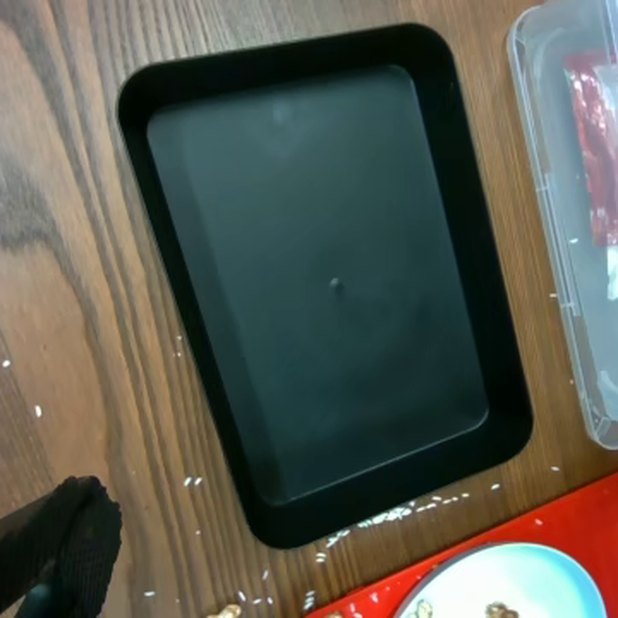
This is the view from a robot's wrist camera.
Of the red tray at (591, 524) and the black tray at (297, 139), the one nearer the lens is the black tray.
The real-world width of the black tray at (297, 139) is close to 0.20m.
From one end to the other, the black tray at (297, 139) is roughly 0.28m.
